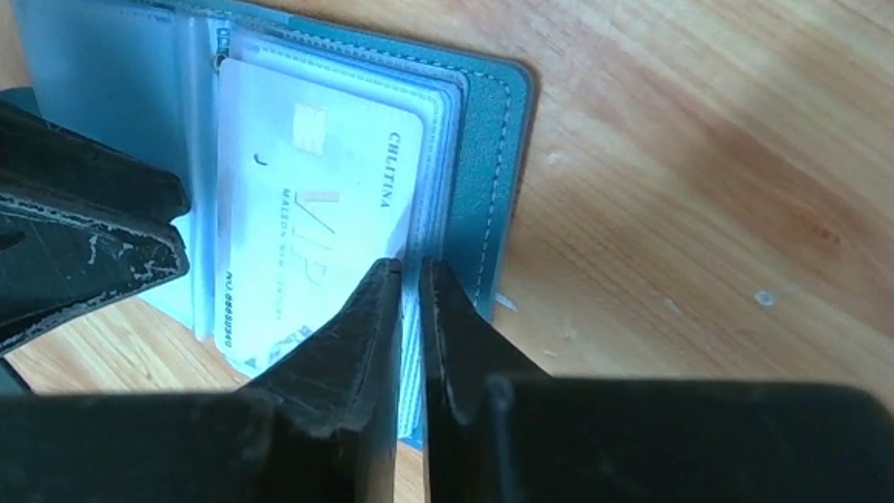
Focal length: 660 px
| sideways move to the card holder @ x=128, y=42 | Left by 6.7 centimetres |
| L/R of the white VIP credit card @ x=318, y=147 w.r.t. gripper | Left |
| forward distance from fingertips along the gripper's axis to the white VIP credit card @ x=318, y=147 | 2.3 centimetres |
